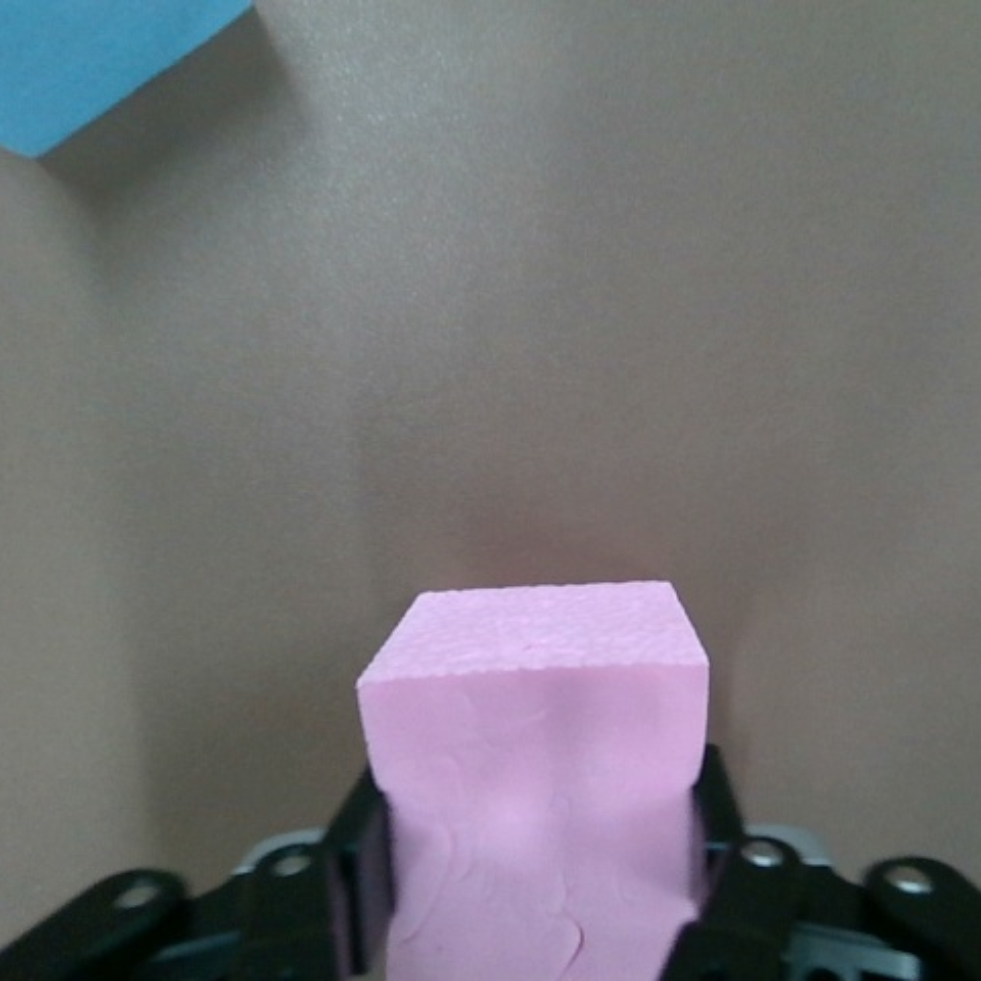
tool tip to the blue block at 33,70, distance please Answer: 6.7in
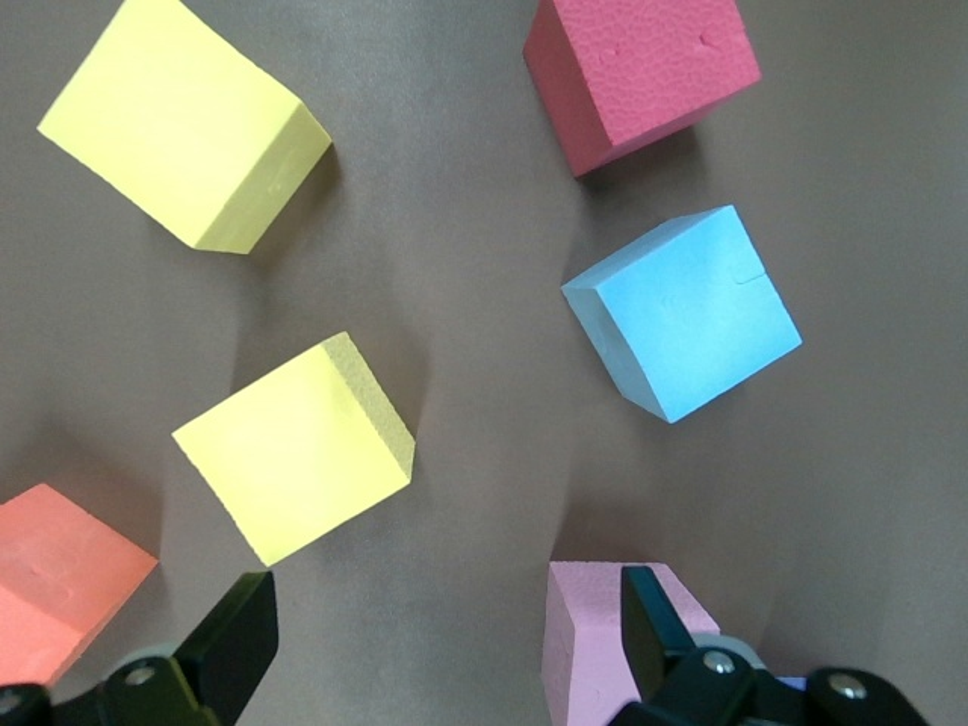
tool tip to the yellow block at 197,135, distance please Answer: 6.4in
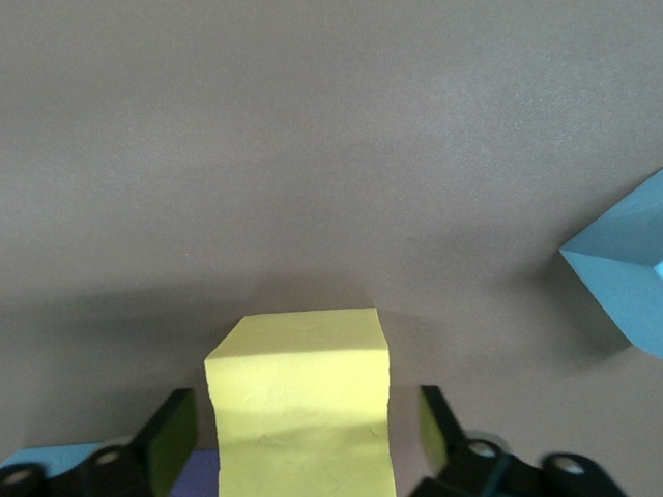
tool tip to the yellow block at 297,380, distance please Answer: 1.5in
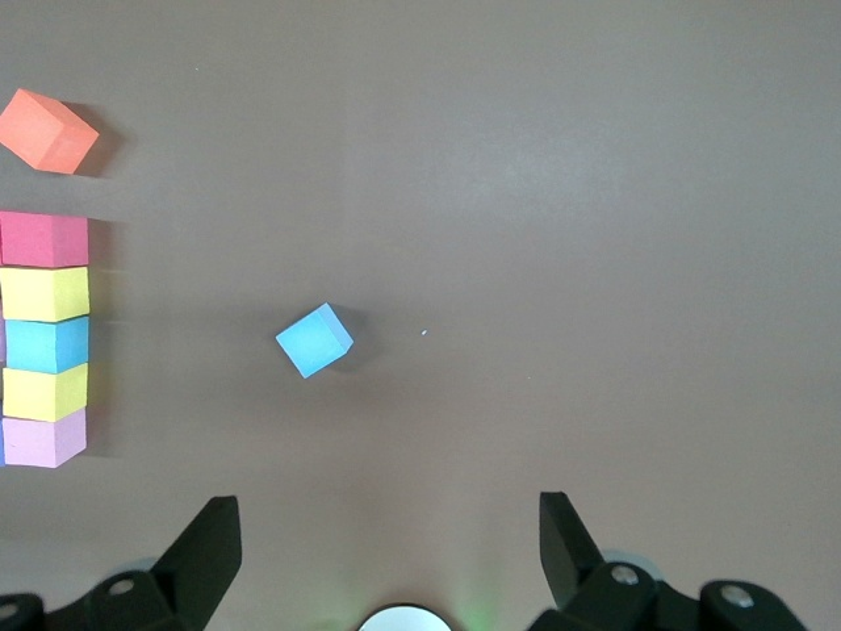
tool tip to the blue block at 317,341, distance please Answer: 17.2in
